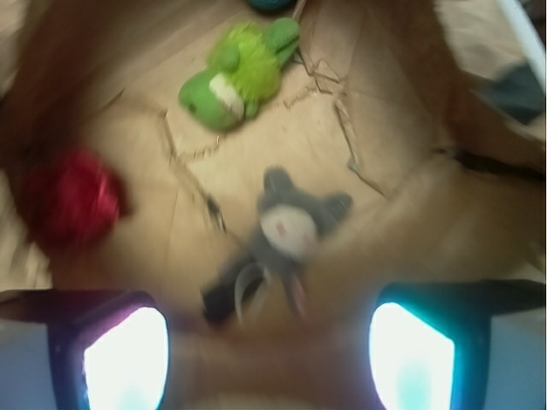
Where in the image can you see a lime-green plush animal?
(239, 73)

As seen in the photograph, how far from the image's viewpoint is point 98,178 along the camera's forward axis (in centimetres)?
15.4

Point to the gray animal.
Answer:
(286, 231)
